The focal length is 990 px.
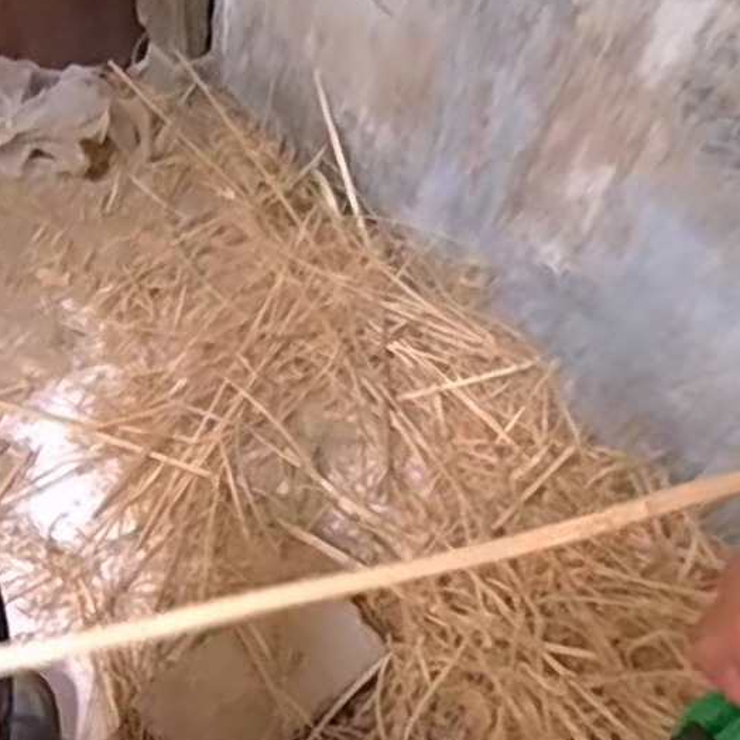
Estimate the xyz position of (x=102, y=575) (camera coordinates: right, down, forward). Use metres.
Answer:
(-0.257, 0.198, 0.918)

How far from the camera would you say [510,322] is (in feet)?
3.423

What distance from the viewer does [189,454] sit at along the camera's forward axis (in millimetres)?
985

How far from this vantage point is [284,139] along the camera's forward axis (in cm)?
122.8

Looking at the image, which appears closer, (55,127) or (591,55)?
(591,55)

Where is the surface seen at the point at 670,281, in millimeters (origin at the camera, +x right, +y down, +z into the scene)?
(239, -71, 869)

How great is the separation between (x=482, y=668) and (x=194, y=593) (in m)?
0.268

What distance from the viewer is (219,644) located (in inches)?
33.39

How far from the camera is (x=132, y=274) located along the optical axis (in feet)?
3.629

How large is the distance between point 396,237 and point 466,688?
1.600 feet

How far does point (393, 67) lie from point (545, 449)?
40.8cm

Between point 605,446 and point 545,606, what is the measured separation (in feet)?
0.556

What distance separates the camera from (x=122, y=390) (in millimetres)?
1032

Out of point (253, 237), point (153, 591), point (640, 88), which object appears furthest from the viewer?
point (253, 237)

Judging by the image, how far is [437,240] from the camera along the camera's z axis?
1089mm

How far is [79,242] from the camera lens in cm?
112.8

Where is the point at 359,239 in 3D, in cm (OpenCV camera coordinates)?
(-1.7, -14.2, 110.8)

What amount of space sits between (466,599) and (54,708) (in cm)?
38.3

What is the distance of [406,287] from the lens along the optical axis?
108.4 cm

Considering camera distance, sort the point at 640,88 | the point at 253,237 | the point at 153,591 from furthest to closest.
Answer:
the point at 253,237
the point at 153,591
the point at 640,88

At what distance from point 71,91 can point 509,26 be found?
543mm

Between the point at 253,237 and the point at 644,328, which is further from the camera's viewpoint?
the point at 253,237
